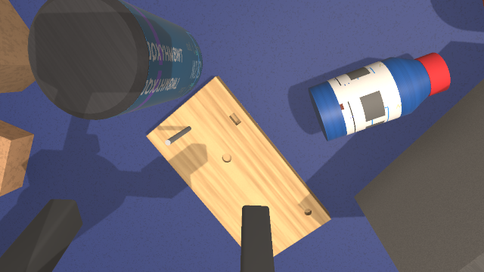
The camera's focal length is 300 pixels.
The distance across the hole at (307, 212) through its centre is 0.7 cm.
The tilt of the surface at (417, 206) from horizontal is 90 deg.
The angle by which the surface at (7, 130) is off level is 90 deg.
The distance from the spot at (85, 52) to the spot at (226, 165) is 15.0 cm.
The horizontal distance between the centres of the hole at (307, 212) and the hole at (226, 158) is 8.7 cm.
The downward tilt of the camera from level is 76 deg.
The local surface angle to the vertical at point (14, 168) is 0 deg.
